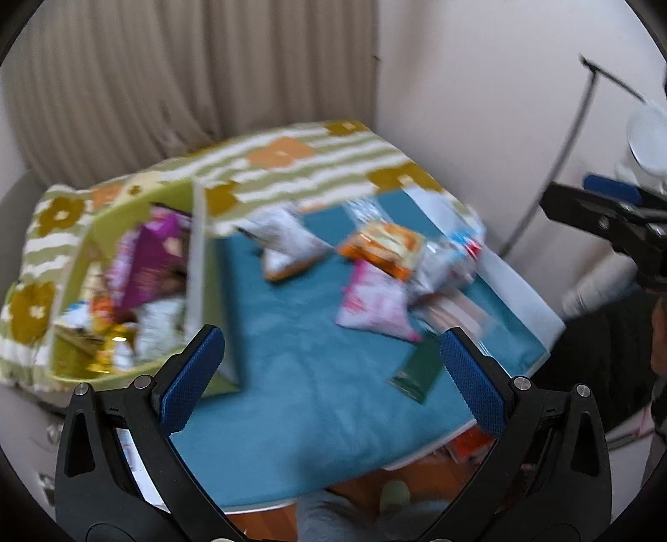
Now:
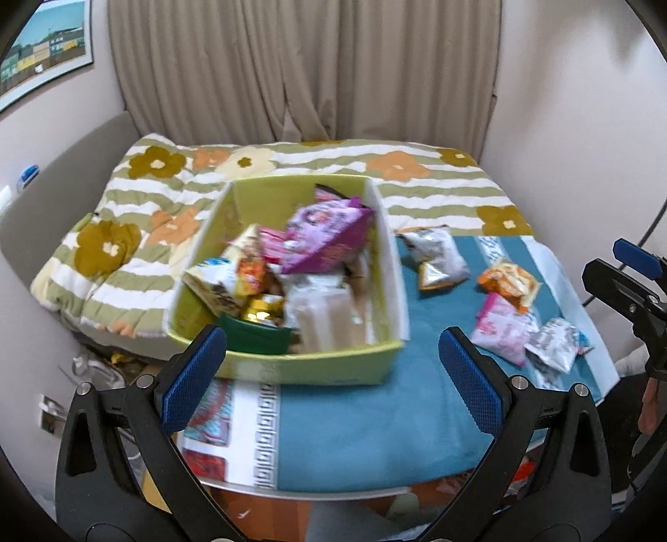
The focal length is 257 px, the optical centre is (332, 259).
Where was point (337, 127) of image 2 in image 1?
[222, 129]
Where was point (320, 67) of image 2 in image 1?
[192, 75]
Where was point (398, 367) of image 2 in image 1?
[253, 369]
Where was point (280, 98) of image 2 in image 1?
[160, 117]
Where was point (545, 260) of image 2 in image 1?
[438, 210]
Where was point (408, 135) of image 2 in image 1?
[293, 118]
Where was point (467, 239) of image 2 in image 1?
[335, 209]
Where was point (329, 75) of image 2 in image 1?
[202, 80]
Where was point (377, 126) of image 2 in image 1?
[260, 117]
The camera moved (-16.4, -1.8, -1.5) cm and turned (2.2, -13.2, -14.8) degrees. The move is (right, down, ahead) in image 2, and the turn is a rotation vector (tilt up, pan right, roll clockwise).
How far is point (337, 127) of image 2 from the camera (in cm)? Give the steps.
Same point in image 1: (222, 129)
Lens distortion: too large to triangulate
Depth by eye ≈ 135.2 cm
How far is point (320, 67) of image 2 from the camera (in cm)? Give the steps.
Same point in image 1: (192, 75)
Lens distortion: too large to triangulate
Depth by eye ≈ 105.0 cm
